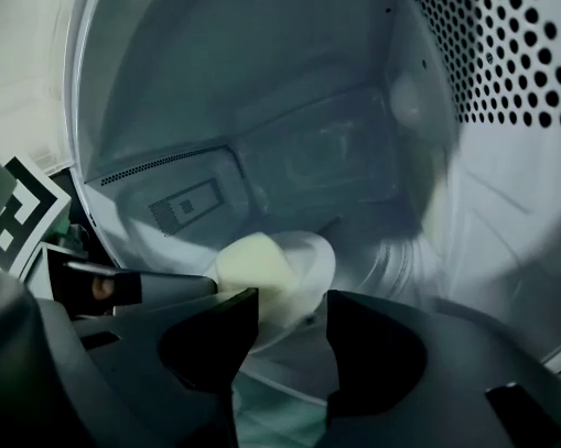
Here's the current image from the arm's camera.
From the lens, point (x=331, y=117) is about 217 mm away.
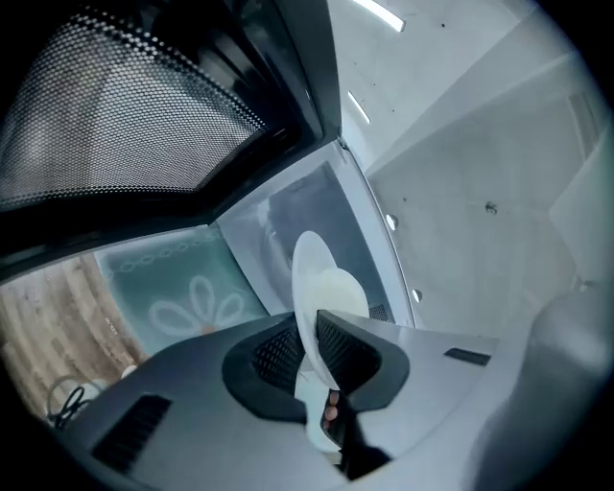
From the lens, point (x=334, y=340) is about 79 mm away.
